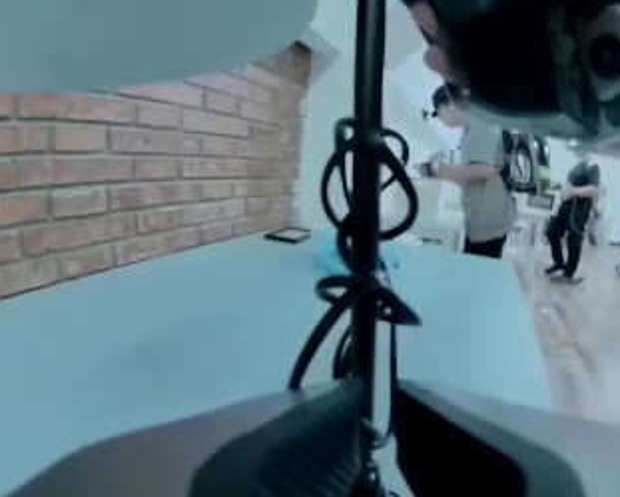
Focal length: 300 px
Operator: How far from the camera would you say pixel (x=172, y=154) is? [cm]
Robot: 69.8 centimeters
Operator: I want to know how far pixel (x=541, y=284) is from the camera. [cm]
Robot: 253.3 centimeters
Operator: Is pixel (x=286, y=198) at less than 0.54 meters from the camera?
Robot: No
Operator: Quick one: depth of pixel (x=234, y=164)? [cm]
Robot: 87.8 centimeters
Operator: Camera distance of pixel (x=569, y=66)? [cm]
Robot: 8.1 centimeters
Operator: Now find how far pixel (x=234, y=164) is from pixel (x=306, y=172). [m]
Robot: 0.361 meters
